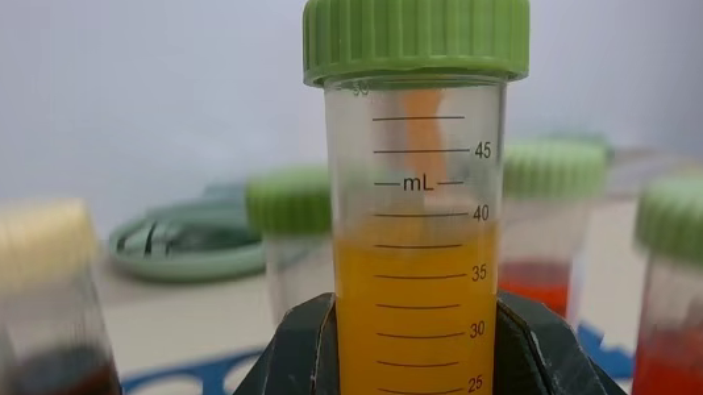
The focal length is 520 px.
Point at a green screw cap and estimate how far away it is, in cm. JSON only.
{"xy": [419, 20], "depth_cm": 6.9}
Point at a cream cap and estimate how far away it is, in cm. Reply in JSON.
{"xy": [12, 248], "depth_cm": 10.6}
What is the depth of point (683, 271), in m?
0.090
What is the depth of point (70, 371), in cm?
12.3
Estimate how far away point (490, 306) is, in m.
0.086
